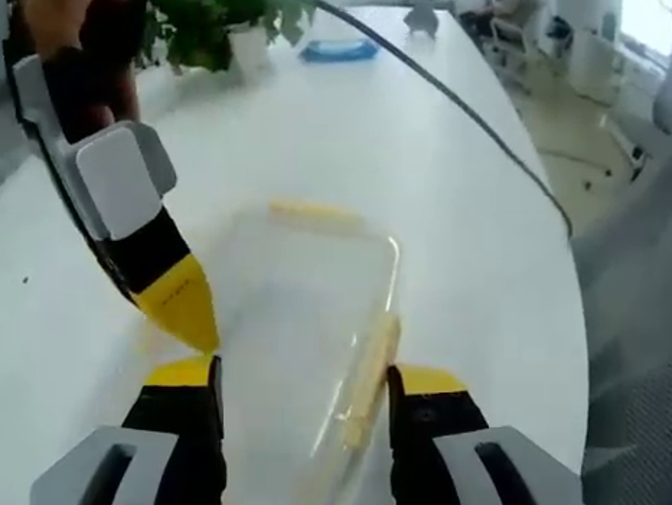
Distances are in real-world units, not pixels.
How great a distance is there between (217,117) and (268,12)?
0.28m

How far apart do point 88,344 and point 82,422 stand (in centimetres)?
7.5

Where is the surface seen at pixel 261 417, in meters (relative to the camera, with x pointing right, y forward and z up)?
(-0.044, 0.170, -0.106)

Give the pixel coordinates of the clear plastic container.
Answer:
(293, 336)

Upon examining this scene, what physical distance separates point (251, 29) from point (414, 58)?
0.36m

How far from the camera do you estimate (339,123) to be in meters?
0.39

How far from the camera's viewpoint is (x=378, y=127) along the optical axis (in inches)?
14.73

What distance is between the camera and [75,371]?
7.04 inches

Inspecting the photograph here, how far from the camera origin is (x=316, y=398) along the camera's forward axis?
17.8 cm

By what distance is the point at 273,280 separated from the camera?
0.780 ft

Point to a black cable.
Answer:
[473, 114]

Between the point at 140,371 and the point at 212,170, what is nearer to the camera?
the point at 140,371

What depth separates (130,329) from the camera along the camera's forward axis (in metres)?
0.21

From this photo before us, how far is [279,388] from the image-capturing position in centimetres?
18.3

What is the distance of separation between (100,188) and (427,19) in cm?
101.7

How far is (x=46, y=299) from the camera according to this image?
22.5 cm

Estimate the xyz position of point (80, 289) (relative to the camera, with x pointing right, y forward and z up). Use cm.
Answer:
(-26.1, 23.5, -4.7)

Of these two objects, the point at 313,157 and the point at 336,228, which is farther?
the point at 313,157

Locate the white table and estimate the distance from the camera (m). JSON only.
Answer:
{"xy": [436, 205], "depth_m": 0.278}

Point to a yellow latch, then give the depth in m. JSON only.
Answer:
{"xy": [315, 212], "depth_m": 0.282}

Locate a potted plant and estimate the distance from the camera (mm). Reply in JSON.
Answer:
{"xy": [221, 18], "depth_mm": 410}

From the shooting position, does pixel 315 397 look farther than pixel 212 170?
No
